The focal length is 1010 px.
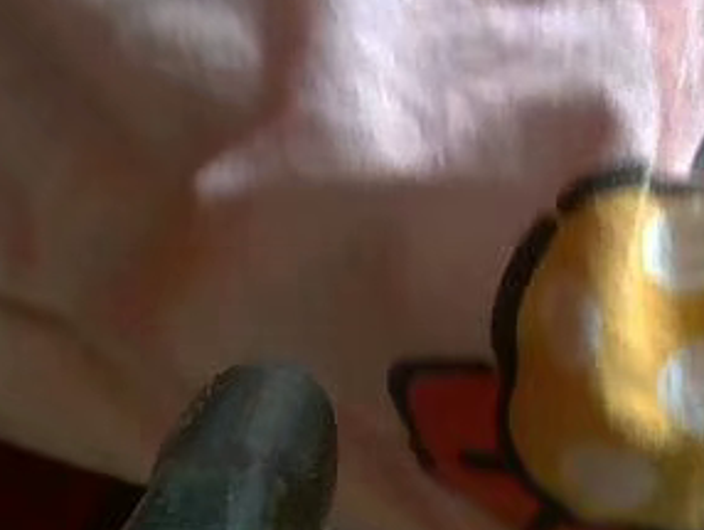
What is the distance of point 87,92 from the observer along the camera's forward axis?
165mm

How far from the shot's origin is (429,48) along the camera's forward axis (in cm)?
14.4

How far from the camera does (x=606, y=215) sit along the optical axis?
0.452 ft

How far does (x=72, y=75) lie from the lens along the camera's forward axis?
6.48 inches

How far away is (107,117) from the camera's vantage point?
165 millimetres

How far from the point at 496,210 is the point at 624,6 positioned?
3.5cm

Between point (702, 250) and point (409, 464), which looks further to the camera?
point (409, 464)

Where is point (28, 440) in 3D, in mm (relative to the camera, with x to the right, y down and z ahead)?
(-68, 37, 215)

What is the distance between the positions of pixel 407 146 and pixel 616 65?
0.03 meters

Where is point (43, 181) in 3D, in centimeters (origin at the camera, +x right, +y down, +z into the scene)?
(-5.2, -1.4, 17.6)

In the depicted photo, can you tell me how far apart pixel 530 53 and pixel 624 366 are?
4.6 centimetres

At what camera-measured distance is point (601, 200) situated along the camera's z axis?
138mm

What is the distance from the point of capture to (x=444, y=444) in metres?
0.16

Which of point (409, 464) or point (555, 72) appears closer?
point (555, 72)

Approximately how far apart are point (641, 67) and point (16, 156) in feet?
0.34

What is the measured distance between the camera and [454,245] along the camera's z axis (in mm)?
145

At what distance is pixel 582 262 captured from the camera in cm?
13.9

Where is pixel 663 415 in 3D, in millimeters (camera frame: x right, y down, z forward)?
(43, 21, 136)

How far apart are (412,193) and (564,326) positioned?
2.9 cm
